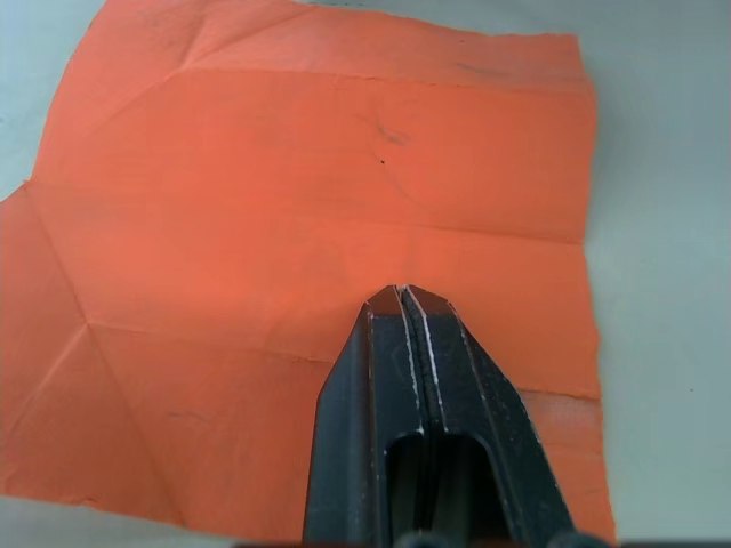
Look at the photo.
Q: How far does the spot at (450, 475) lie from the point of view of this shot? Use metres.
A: 0.061
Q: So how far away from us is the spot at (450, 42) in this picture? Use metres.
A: 0.137
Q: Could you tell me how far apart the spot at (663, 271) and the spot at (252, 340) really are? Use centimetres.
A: 10.0
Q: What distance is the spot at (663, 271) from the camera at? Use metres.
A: 0.110
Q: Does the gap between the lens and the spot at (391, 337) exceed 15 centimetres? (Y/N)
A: N
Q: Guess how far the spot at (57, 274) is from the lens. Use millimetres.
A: 109
